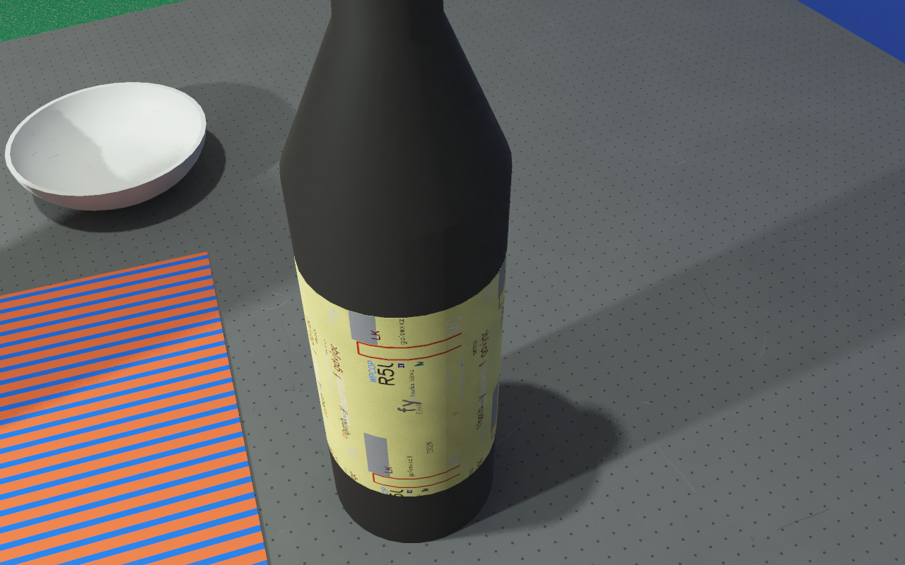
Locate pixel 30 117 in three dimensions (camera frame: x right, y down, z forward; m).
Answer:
(-0.277, -0.108, 0.564)

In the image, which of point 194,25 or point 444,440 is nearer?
point 444,440

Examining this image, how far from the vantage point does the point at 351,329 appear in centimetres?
28.9

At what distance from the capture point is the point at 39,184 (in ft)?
1.79

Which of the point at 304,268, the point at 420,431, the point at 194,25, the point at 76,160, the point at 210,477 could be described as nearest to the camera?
the point at 304,268

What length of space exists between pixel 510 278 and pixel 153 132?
0.28 meters

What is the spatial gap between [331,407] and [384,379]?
4.3cm

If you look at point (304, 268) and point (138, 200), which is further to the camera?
point (138, 200)

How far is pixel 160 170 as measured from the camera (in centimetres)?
57.2

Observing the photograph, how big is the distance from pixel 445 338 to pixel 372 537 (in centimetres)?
14.0

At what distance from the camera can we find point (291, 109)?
24.80 inches

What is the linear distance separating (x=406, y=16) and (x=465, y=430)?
0.17m

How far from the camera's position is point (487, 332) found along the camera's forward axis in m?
0.31

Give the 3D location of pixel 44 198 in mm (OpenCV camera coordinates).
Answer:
(-247, -51, 520)

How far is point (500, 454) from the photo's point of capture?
42.0 centimetres

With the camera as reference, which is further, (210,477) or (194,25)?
(194,25)

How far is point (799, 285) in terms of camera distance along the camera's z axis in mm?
502

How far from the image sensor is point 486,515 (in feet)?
1.30

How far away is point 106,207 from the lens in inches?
20.50

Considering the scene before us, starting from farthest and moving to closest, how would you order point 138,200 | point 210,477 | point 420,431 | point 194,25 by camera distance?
point 194,25 > point 138,200 > point 210,477 > point 420,431

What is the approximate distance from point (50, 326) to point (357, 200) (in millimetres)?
303

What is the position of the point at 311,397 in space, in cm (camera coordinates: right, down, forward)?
(-7.3, 5.9, 44.4)

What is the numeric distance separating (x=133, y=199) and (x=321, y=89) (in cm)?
31.5
